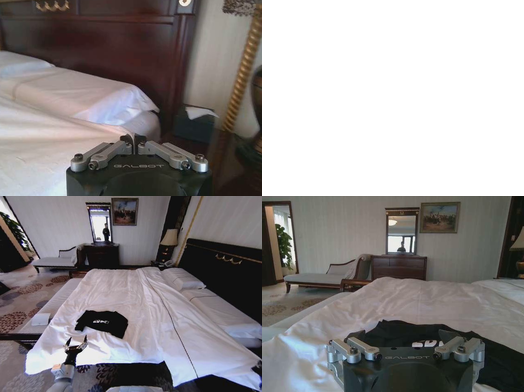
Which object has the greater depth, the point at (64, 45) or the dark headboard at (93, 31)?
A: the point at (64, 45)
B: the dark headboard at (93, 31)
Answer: A: the point at (64, 45)
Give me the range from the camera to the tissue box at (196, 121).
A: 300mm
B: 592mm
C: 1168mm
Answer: B: 592mm
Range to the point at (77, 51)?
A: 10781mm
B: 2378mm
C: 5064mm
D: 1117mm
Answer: D: 1117mm
